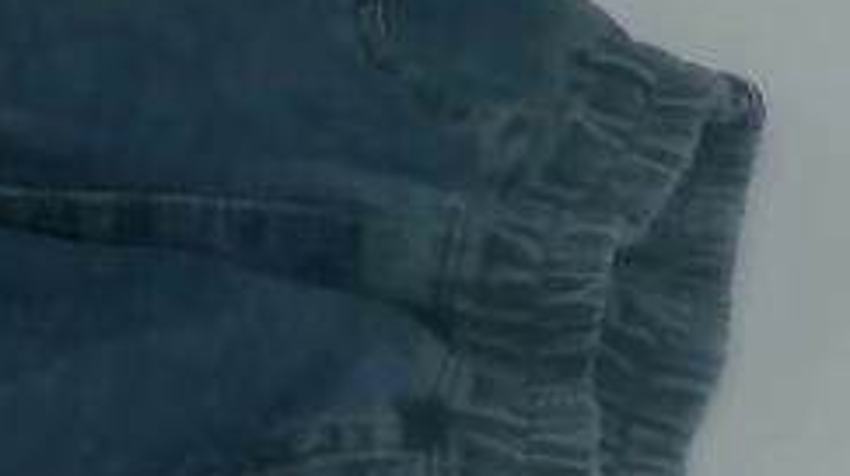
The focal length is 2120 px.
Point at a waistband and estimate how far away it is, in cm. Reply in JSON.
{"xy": [561, 421], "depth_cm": 52.5}
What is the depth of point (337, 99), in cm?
61.3
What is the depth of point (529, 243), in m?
0.556
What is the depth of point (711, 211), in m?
0.597
